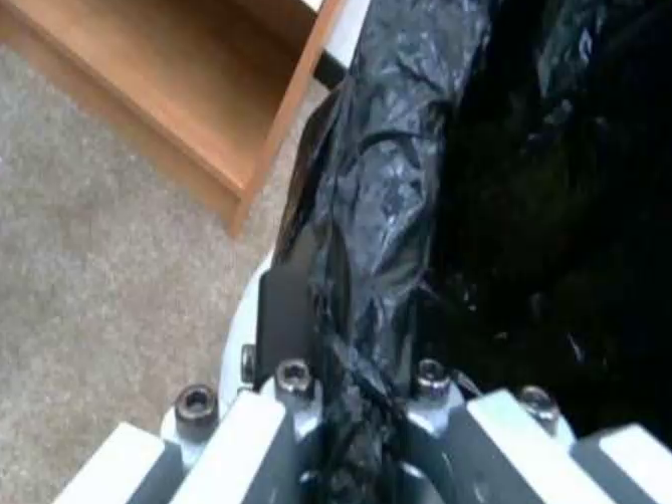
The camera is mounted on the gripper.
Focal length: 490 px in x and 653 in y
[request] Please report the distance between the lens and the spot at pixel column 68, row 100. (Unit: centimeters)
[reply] Roughly 63.0 cm.
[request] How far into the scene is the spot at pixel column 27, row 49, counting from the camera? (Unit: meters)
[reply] Approximately 0.614 m.
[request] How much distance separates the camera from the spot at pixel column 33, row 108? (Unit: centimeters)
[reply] The camera is 59.6 cm from the spot at pixel column 33, row 108.
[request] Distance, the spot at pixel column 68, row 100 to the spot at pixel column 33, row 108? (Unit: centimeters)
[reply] It comes to 4.7 cm.
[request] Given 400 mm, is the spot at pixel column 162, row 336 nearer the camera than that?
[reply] No.
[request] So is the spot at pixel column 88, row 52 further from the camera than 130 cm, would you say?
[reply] No.
